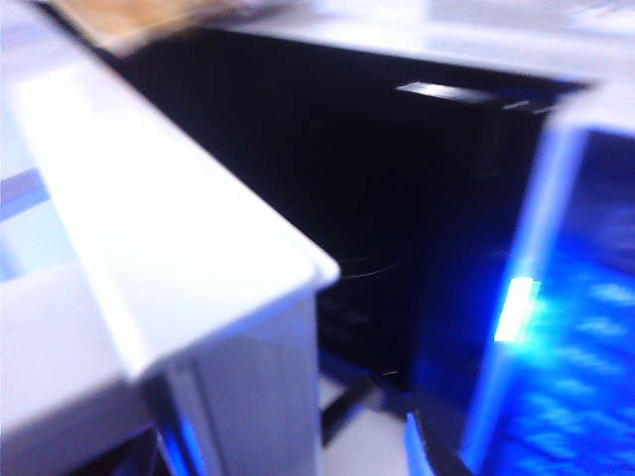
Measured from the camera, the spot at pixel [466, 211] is 7 in away.
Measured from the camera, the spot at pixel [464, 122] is 7 in away.
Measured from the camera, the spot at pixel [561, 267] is 5 in away.
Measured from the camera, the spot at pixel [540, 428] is 7 in away.
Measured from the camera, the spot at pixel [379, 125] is 8 in away.
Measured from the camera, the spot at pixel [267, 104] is 9 in away.
